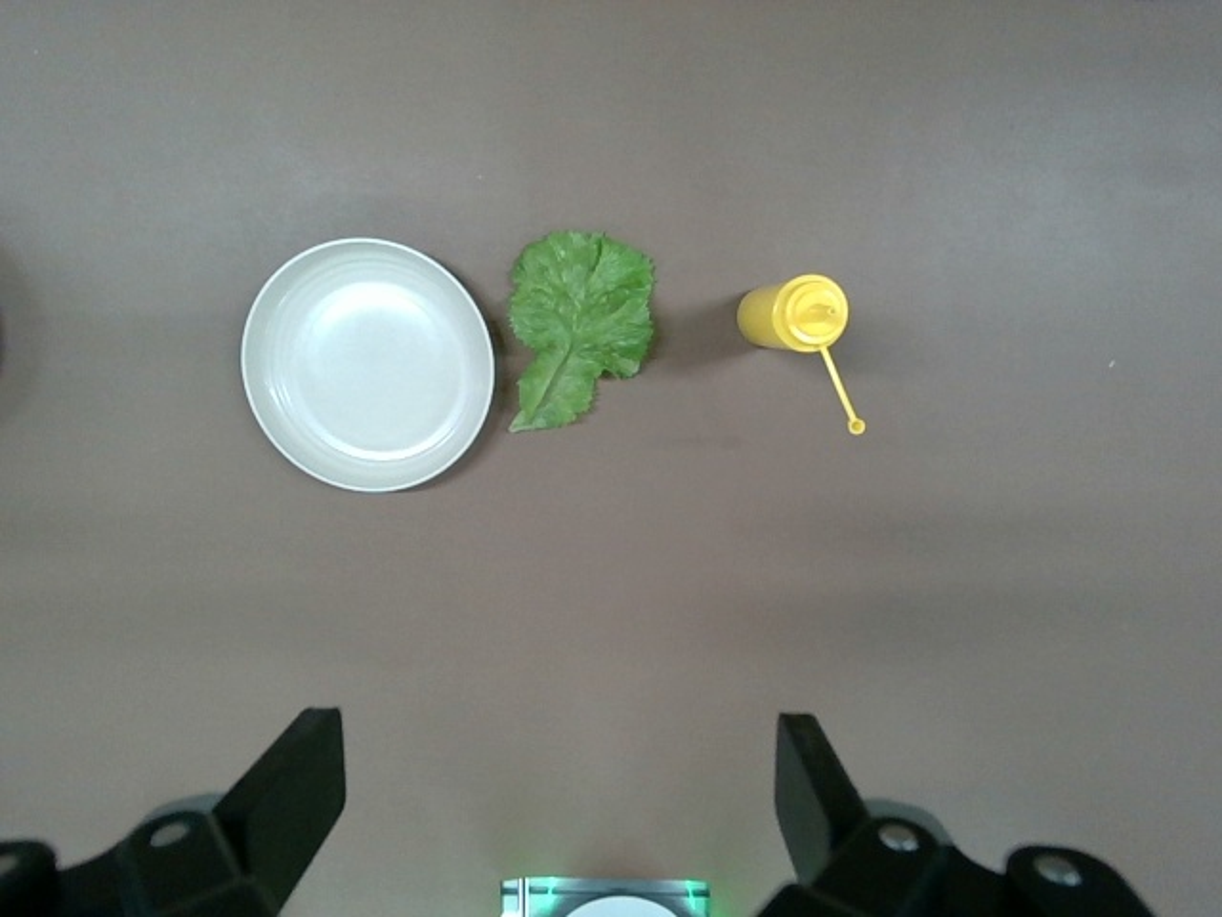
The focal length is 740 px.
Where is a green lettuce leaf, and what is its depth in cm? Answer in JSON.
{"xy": [583, 285], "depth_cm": 57.4}
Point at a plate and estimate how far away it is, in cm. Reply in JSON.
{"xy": [367, 344], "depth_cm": 59.6}
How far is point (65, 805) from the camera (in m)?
0.68
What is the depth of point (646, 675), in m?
0.65
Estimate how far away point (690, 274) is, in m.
0.59
